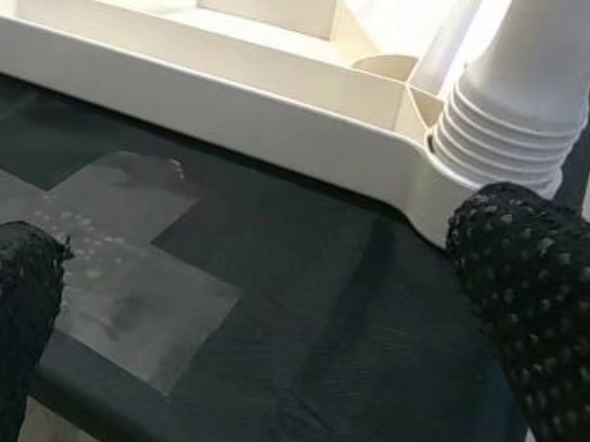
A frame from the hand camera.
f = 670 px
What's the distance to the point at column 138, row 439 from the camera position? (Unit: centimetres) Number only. 19.5
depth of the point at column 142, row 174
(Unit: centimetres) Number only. 29.6
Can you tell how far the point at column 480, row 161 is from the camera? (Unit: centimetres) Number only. 25.9
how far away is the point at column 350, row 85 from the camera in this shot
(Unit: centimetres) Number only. 30.8
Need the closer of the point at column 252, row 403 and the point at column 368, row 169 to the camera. point at column 252, row 403
